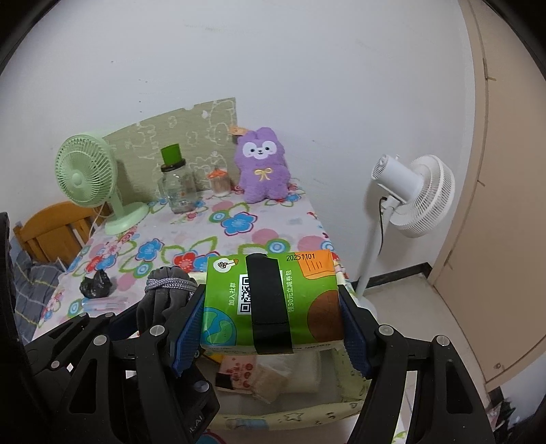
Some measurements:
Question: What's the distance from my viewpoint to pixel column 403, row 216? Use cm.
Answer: 56.9 centimetres

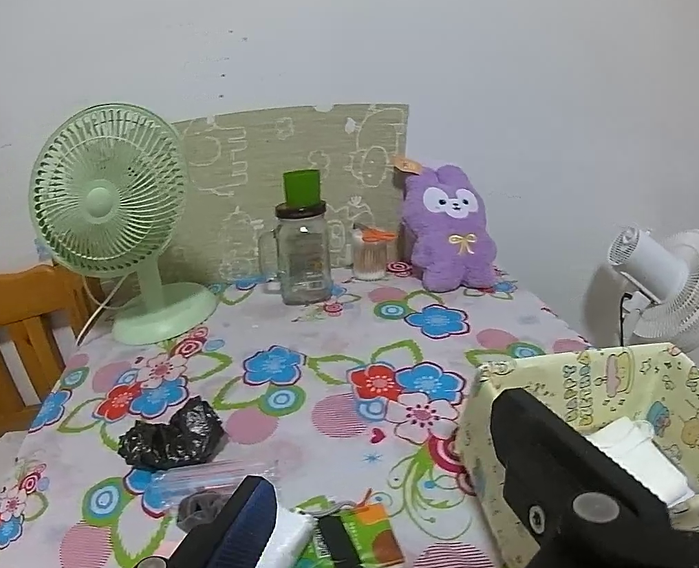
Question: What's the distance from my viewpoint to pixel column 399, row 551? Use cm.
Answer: 22.3 centimetres

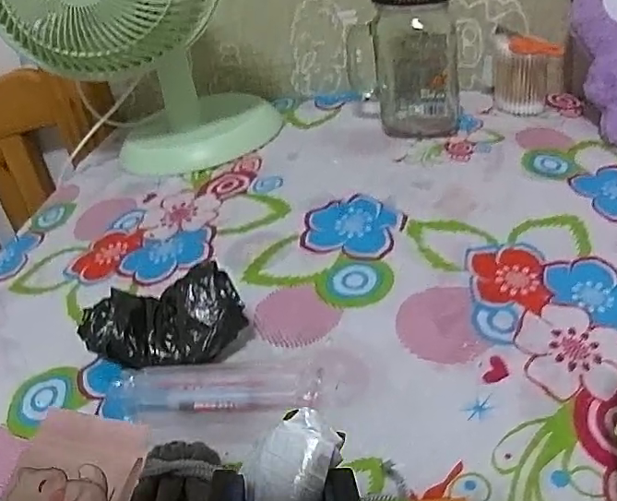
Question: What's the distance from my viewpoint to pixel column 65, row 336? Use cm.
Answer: 35.4 centimetres

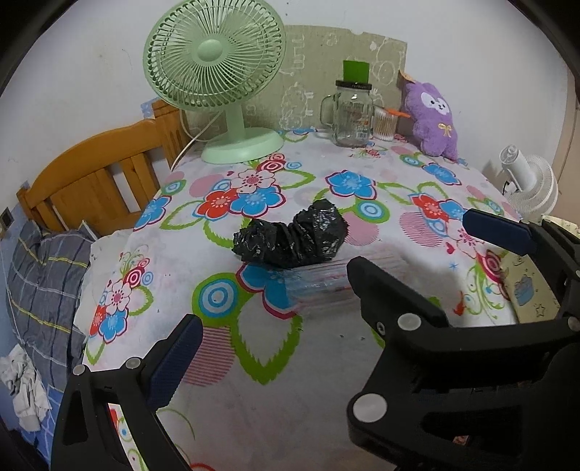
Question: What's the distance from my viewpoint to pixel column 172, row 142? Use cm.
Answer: 44.5 centimetres

